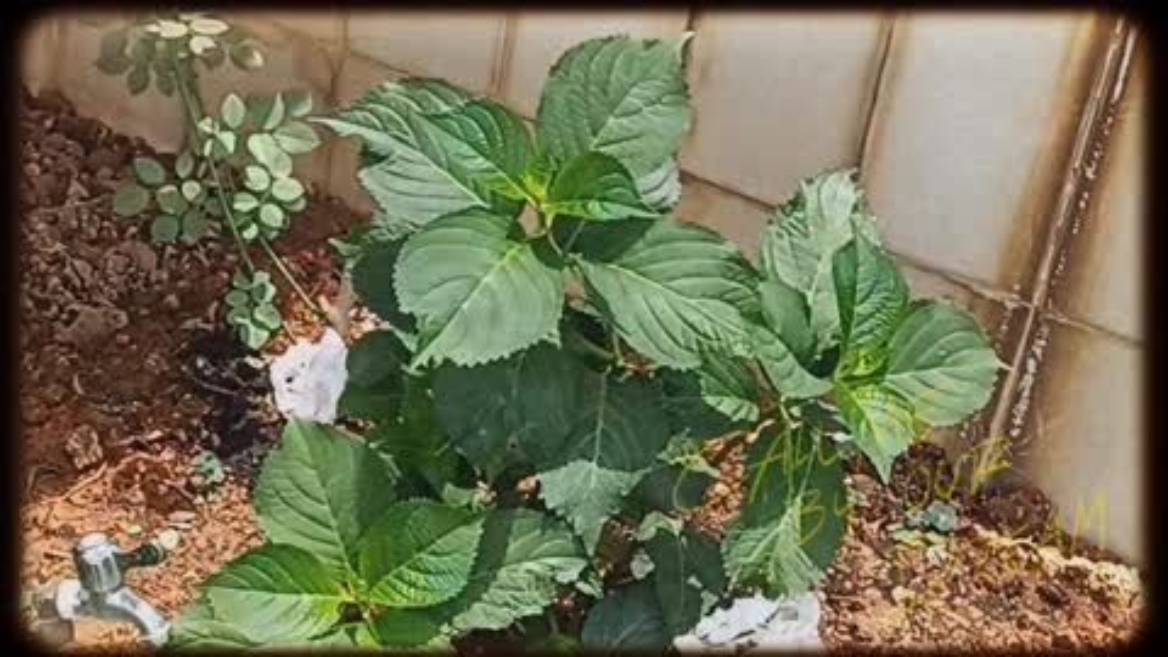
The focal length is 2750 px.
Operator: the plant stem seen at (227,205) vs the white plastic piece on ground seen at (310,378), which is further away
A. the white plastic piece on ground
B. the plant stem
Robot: B
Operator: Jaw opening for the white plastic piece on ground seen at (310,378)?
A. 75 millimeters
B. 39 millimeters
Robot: A
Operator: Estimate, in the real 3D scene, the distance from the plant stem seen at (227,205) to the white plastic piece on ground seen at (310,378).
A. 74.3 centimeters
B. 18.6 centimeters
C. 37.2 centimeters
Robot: C
